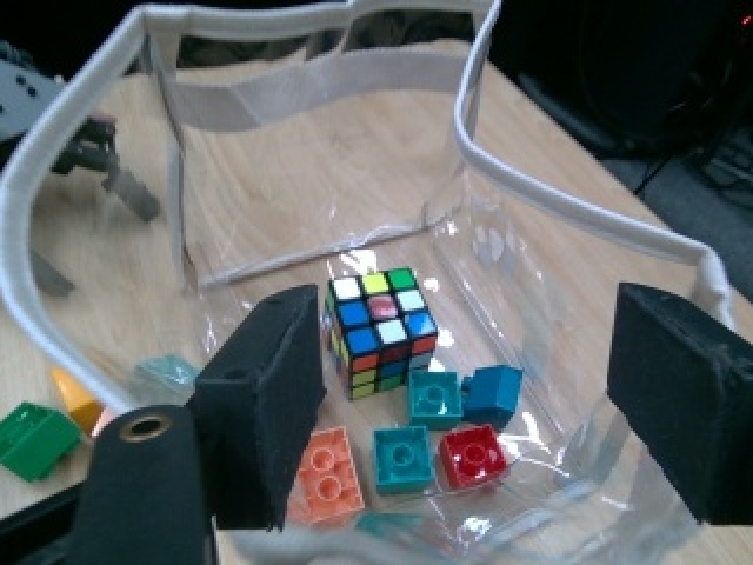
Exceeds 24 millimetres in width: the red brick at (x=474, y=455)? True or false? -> true
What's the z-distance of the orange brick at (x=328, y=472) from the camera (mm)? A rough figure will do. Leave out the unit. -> 279
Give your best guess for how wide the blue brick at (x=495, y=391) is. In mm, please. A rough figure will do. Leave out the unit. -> 36
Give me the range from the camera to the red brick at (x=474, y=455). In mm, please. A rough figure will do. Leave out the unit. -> 300
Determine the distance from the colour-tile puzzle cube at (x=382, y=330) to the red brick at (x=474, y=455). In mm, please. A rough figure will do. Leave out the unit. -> 91
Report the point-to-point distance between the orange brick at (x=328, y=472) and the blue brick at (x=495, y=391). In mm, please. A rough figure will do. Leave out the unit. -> 110
